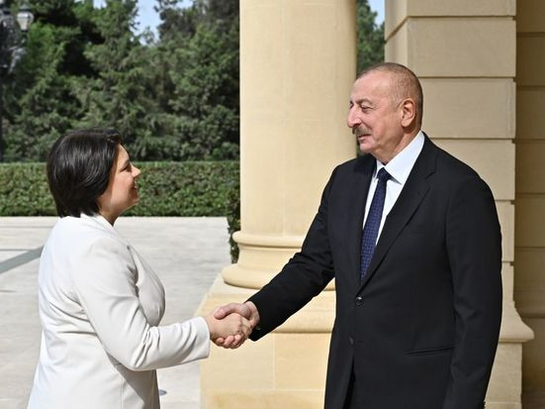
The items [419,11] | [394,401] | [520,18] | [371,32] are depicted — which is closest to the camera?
[394,401]

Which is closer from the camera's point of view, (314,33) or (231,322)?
(231,322)

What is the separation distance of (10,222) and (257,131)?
763 inches

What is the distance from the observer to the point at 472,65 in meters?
5.97

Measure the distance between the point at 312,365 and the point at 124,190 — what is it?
3.29m

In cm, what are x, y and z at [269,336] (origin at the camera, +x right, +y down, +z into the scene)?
(-2, 79, 601)

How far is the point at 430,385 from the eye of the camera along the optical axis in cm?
308

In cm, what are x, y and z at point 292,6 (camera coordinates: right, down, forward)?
(12, -121, 613)

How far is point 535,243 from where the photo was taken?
23.5 feet

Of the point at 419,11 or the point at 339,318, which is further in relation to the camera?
the point at 419,11

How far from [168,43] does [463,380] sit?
39.0m

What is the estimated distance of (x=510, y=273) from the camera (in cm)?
598

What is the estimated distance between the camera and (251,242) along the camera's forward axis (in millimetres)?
6279

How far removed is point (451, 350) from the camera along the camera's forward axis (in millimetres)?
3076

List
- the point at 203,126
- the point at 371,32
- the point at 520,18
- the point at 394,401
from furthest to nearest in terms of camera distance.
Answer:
1. the point at 371,32
2. the point at 203,126
3. the point at 520,18
4. the point at 394,401

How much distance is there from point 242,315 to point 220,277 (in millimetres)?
3182

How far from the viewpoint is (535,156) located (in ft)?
23.4

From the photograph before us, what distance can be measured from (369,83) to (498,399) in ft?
10.9

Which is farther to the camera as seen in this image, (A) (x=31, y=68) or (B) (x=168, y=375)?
(A) (x=31, y=68)

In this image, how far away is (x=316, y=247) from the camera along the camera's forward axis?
11.8 ft

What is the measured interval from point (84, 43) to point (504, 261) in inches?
1460

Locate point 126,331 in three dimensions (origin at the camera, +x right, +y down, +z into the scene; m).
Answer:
(-0.41, 0.35, 2.78)

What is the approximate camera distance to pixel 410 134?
3187 mm
